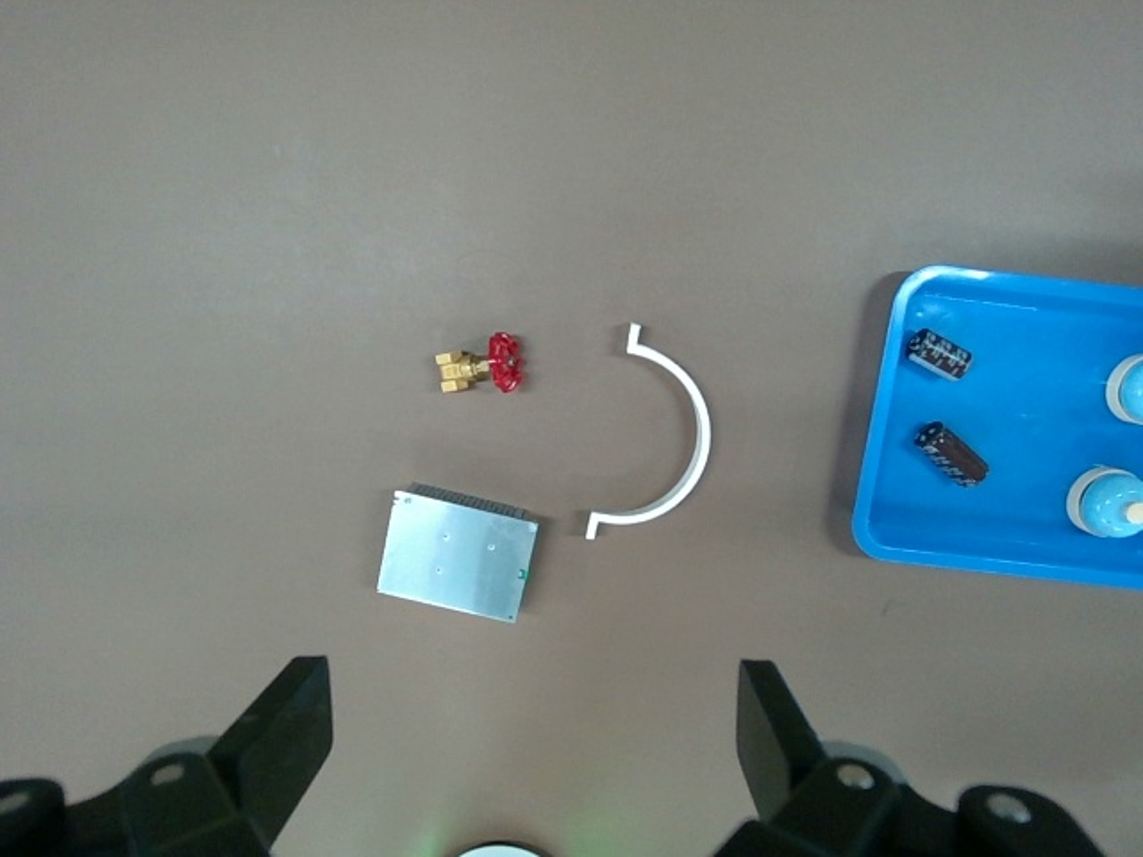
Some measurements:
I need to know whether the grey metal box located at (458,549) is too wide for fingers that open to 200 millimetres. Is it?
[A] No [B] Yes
[A]
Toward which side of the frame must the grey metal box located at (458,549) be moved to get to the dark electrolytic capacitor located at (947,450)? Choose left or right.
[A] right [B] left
[A]
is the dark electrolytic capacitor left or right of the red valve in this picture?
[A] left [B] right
[B]
